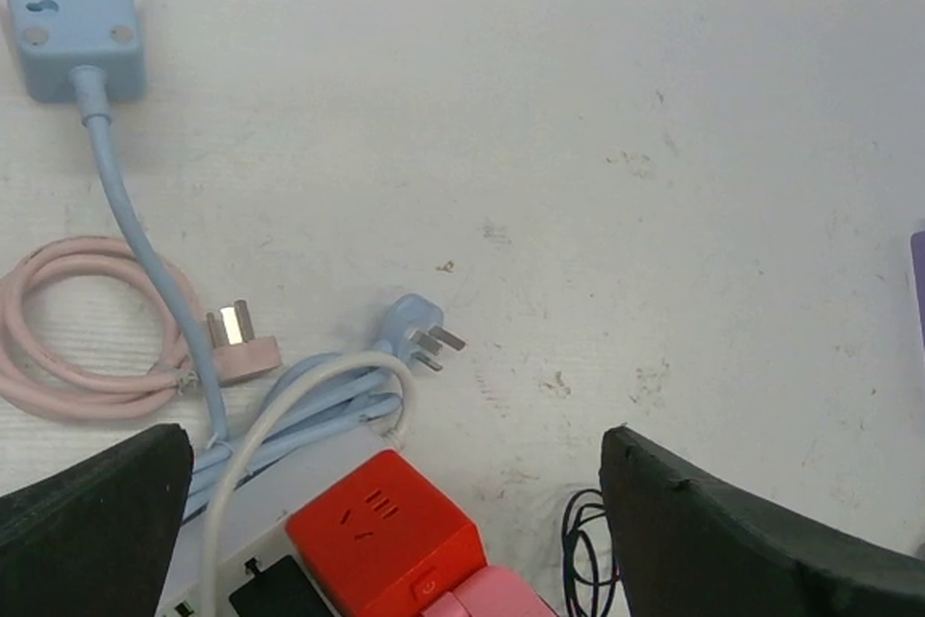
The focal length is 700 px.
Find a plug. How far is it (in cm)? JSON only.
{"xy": [417, 335], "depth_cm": 35.5}
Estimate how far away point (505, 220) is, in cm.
41.5
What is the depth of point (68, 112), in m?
0.334
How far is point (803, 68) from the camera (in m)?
0.523
